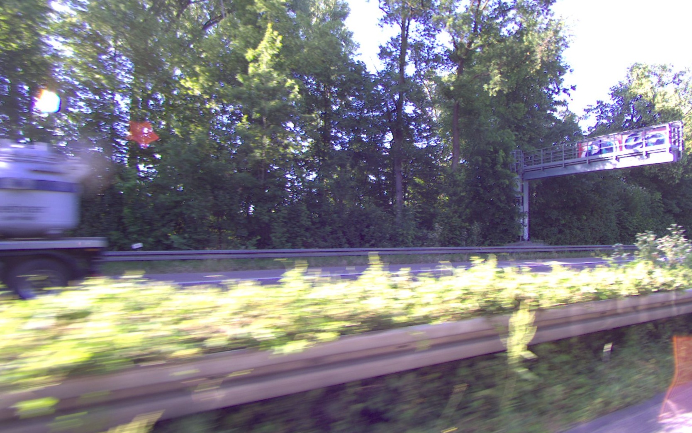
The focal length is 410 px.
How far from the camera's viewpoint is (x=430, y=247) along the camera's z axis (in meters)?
21.2

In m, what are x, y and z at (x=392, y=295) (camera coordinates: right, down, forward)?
(0.39, 0.65, 3.47)

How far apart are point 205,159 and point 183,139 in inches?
64.4

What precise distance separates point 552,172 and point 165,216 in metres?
23.1

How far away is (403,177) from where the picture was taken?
27710mm

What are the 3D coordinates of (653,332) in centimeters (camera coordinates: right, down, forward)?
(393, 142, 511)

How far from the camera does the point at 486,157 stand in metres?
27.1

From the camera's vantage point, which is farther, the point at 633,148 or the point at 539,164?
the point at 539,164

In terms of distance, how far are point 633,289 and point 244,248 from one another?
45.7ft

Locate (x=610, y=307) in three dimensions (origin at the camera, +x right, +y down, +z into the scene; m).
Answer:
(2.87, 0.94, 4.35)

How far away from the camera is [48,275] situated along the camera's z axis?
532 centimetres

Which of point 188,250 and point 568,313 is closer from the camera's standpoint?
point 568,313

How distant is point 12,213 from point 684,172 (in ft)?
168

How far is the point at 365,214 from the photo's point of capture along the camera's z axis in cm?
2279

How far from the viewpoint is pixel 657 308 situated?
480cm

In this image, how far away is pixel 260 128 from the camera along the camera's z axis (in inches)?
762

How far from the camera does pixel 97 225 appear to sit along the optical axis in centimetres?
916

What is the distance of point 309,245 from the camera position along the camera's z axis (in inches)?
822

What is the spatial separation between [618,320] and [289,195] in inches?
668

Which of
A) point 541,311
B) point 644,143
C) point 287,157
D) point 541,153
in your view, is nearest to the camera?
point 541,311

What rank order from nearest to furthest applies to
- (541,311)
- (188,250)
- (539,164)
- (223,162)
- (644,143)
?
(541,311), (188,250), (223,162), (644,143), (539,164)

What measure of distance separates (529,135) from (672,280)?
34.6 meters
